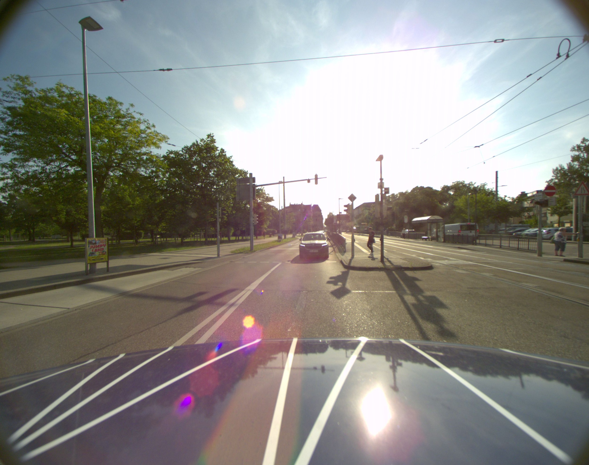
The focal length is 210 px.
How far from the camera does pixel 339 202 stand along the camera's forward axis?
21.2 m

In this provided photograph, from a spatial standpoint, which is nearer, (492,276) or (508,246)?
(492,276)

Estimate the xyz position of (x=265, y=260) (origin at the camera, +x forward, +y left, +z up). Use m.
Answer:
(12.48, 1.83, -1.55)

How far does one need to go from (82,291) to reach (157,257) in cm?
781

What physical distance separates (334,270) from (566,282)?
270 inches

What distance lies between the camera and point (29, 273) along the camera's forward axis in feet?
27.3

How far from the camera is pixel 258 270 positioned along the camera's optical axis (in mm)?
9230

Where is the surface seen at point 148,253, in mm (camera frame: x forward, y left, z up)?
(15039, 10738, -1392)

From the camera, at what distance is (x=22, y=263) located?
1136 centimetres

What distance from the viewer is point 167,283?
23.3ft

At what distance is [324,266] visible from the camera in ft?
31.8

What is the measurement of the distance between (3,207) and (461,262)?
216 feet

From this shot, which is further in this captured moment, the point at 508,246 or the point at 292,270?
the point at 508,246

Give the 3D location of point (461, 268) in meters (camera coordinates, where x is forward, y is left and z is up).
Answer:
(8.37, -6.72, -1.38)

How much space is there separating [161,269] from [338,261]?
8431 mm

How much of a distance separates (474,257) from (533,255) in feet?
13.4

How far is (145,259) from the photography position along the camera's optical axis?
1227 centimetres

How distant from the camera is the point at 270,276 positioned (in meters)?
7.85

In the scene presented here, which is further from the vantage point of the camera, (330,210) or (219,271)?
(330,210)

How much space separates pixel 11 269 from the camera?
9571mm

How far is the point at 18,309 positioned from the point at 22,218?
2205 inches

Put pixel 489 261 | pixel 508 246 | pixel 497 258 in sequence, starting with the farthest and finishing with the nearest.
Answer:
pixel 508 246 > pixel 497 258 > pixel 489 261

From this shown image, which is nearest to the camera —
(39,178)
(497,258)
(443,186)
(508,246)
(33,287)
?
(33,287)
